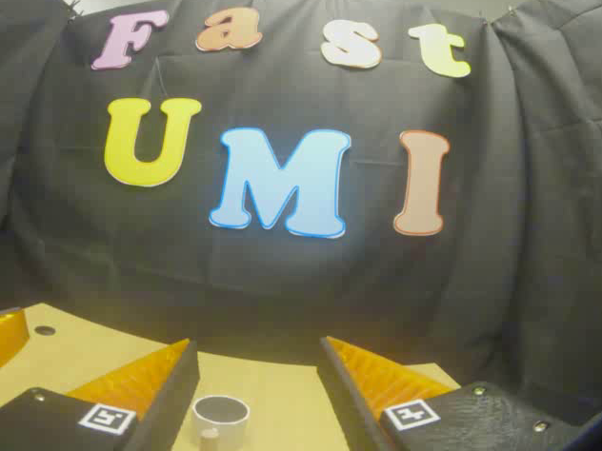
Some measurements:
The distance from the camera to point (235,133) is 81.5 cm.
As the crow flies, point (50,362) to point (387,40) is 140.0 cm.
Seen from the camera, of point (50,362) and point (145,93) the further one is point (145,93).
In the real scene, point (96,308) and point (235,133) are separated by 75.8 cm, point to point.
